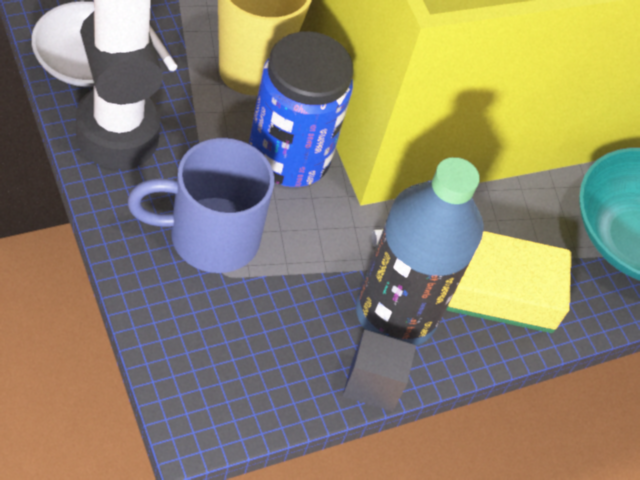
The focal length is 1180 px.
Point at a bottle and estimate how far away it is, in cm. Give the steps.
Location: (422, 255)
Edge pixels: (382, 232), (468, 265)
Span in the image = √((468 − 382)² + (265 − 232)²) = 92 px
Actual span ≈ 6.7 cm
Distance from the camera = focal length × actual span ÷ span in the image = 1180 × 6.7 ÷ 92 = 85.9 cm
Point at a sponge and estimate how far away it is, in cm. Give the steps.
Location: (515, 283)
Edge pixels: (504, 322), (522, 240)
Span in the image = √((522 − 504)² + (322 − 240)²) = 84 px
Actual span ≈ 6.9 cm
Distance from the camera = focal length × actual span ÷ span in the image = 1180 × 6.9 ÷ 84 = 96.9 cm
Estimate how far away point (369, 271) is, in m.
0.913
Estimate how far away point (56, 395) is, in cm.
182.7
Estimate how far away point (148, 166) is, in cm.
100.0
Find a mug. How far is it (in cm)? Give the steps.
Location: (219, 189)
Edge pixels: (174, 244), (257, 150)
Span in the image = √((257 − 174)² + (244 − 150)²) = 125 px
Actual span ≈ 10.2 cm
Distance from the camera = focal length × actual span ÷ span in the image = 1180 × 10.2 ÷ 125 = 96.3 cm
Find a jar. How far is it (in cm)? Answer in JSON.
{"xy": [302, 106], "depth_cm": 92.4}
